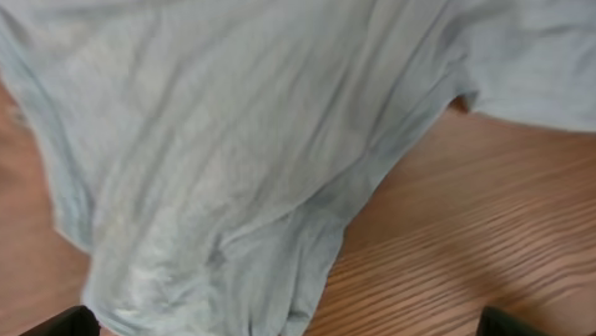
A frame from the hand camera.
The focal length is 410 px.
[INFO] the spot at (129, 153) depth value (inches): 12.9
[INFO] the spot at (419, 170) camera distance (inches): 16.0
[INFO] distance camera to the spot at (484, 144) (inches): 16.9
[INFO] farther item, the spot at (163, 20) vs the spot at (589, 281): spot at (589, 281)
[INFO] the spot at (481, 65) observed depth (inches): 16.8
